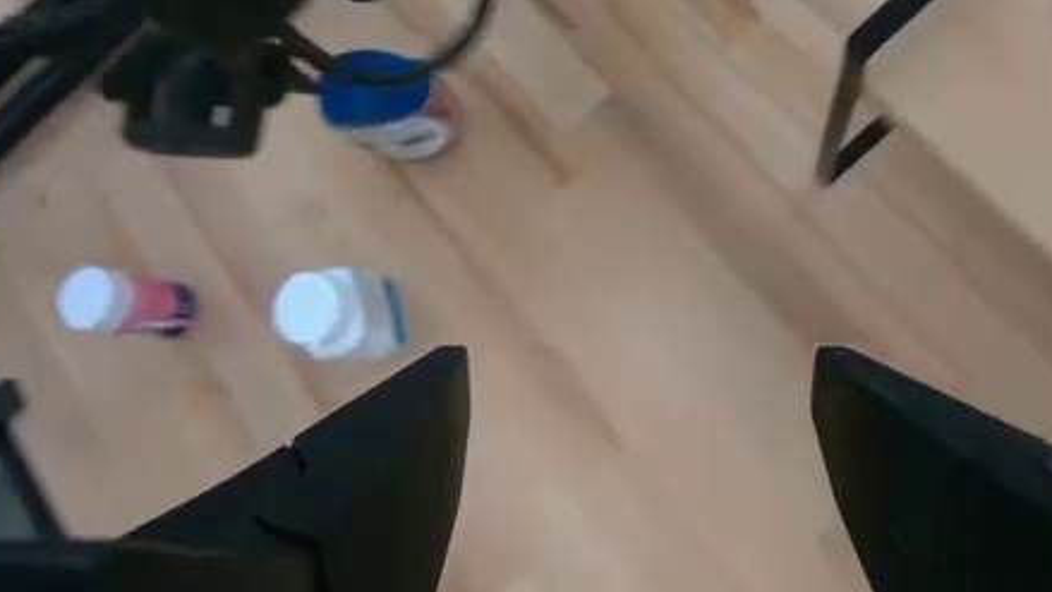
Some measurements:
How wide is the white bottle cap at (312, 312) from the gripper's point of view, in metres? 0.040 m.
